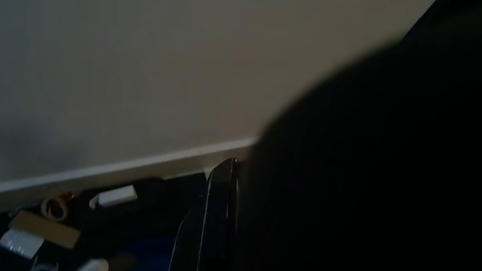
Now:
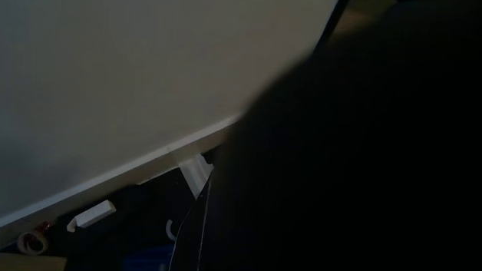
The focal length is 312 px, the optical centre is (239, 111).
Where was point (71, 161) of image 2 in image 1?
[111, 141]
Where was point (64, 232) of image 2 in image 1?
[84, 206]
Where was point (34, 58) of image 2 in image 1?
[116, 40]
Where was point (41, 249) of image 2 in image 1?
[60, 216]
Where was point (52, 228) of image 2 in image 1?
[75, 200]
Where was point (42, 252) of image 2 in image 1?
[61, 220]
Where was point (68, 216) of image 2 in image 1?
[93, 192]
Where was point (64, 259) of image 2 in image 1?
[79, 232]
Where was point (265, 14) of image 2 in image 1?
[325, 47]
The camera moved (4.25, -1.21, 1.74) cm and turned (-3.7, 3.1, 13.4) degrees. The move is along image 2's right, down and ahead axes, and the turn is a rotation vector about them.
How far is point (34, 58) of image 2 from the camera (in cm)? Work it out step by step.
In image 1: (116, 40)
Lens distortion: small
Corrected for the turn = (116, 40) rotated by (3.7, -3.1, -13.4) degrees = (78, 51)
Parallax in x = 78 − 34 = 44 px
Pixels from centre = 78 − 239 = -161 px
Depth = (focal length × move right − pixels from centre × move ahead) ÷ parallax = (312 × 4.25 − (-161) × 1.74) ÷ 44 = (1326 − (-280.14)) ÷ 44 = 1606.14 ÷ 44 = 36.5 cm
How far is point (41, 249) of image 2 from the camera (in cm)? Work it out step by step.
In image 1: (60, 216)
Lens distortion: small
Corrected for the turn = (60, 216) rotated by (3.7, -3.1, -13.4) degrees = (69, 237)
Parallax in x = 69 − 41 = 28 px
Pixels from centre = 69 − 239 = -170 px
Depth = (focal length × move right − pixels from centre × move ahead) ÷ parallax = (312 × 4.25 − (-170) × 1.74) ÷ 28 = (1326 − (-295.8)) ÷ 28 = 1621.8 ÷ 28 = 57.9 cm
